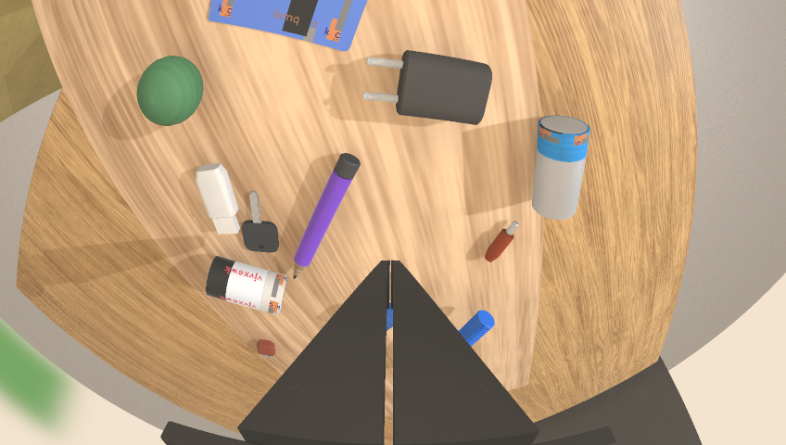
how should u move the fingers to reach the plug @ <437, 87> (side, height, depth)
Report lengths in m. 0.024 meters right, 0.081 meters up and 0.036 meters forward.
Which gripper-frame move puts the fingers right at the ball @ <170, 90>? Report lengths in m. Travel 0.110 meters left, 0.090 meters up and 0.011 meters forward.
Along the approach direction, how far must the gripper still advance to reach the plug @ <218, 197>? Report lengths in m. Roughly 0.052 meters ahead of the tips.
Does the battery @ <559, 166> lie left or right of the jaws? Right, I think.
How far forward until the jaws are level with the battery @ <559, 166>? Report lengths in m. The battery @ <559, 166> is 0.043 meters ahead.
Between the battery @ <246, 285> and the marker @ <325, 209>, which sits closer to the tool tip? Go with the marker.
